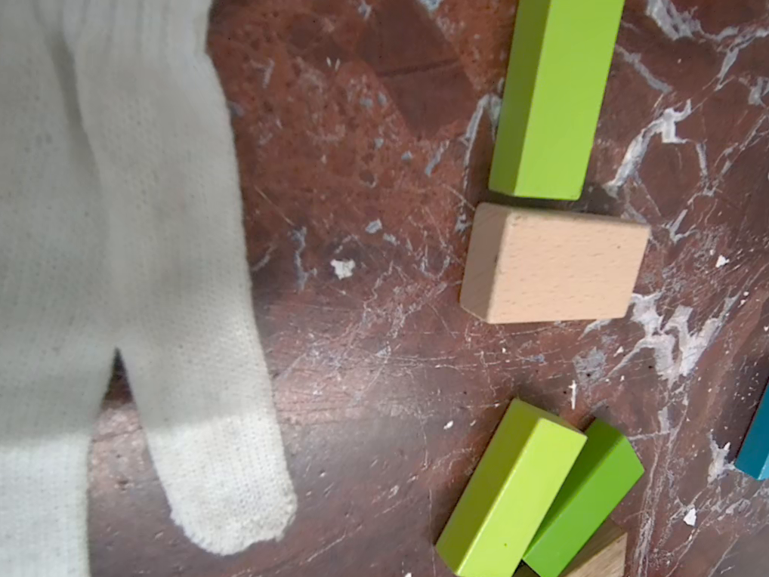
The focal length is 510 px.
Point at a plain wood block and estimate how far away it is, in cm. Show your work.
Position in the image: (550, 263)
Edges: (549, 321), (560, 211)
Size in pixels = √((560 − 549)² + (321 − 211)²) = 111 px
Physical size ≈ 3.0 cm
Depth = focal length × physical size / size in pixels = 510 × 3.0 / 111 = 13.8 cm
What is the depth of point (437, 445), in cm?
17.0
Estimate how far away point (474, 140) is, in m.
0.136
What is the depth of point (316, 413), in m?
0.141
